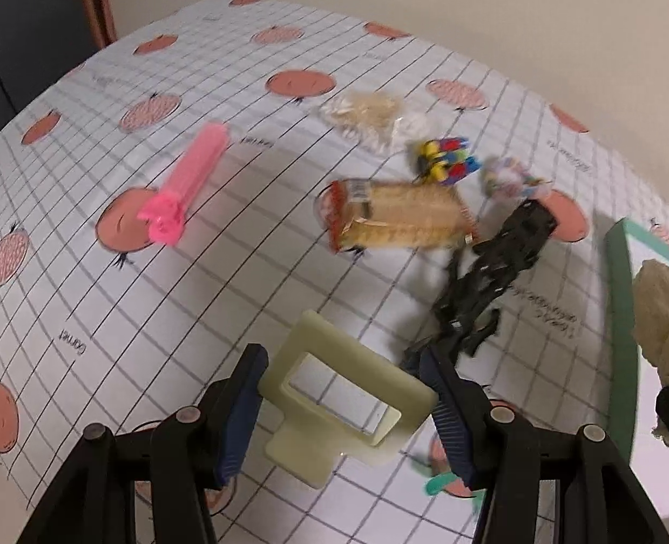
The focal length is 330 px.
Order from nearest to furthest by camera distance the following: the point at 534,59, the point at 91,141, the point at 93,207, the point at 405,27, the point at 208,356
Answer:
the point at 208,356 < the point at 93,207 < the point at 91,141 < the point at 534,59 < the point at 405,27

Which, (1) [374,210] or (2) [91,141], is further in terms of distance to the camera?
(2) [91,141]

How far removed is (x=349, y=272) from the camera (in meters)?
0.214

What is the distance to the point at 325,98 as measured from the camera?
0.300 metres

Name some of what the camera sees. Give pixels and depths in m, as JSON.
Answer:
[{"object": "pink clip", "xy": [187, 181], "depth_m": 0.213}, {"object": "black toy", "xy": [482, 283], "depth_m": 0.194}, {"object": "table", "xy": [72, 274], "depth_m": 0.199}, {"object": "cracker pack", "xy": [396, 213], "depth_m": 0.207}]

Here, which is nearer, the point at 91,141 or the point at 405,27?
the point at 91,141

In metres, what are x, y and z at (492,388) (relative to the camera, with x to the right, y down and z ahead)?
(0.099, 0.074, 0.183)

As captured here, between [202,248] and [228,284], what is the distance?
0.114 ft

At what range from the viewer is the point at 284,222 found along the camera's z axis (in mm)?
229

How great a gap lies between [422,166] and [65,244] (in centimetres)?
29.9

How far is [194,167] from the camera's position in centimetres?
22.0

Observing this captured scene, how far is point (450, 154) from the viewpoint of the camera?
8.81 inches

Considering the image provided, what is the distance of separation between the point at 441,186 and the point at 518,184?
102 mm

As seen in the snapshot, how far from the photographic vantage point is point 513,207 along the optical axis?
0.252 m

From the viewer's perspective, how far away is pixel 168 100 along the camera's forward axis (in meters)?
0.295

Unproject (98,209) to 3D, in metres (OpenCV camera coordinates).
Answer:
(-0.202, -0.052, 0.227)

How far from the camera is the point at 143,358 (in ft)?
0.586

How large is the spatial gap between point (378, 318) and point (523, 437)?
14.0cm
